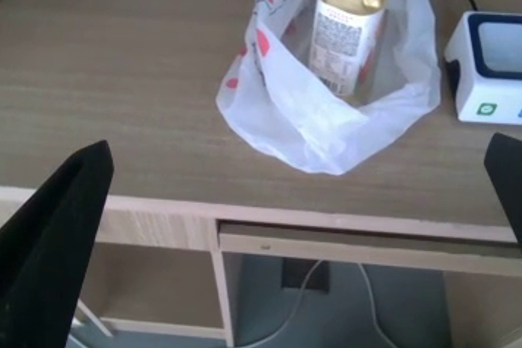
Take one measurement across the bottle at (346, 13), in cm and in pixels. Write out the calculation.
True size ≈ 6.1 cm
Edge pixels: (316, 8), (383, 20)
Apparent size = √((383 - 316)² + (20 - 8)²) = 68 px
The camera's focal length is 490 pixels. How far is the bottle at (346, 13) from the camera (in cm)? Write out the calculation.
Distance from the camera = focal length × true size / apparent size = 490 × 6.1 / 68 = 44.0 cm
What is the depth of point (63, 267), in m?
0.098
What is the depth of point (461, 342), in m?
1.007
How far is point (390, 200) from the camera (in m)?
0.458
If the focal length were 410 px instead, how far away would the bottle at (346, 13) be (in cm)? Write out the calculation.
Distance from the camera = focal length × true size / apparent size = 410 × 6.1 / 68 = 36.8 cm
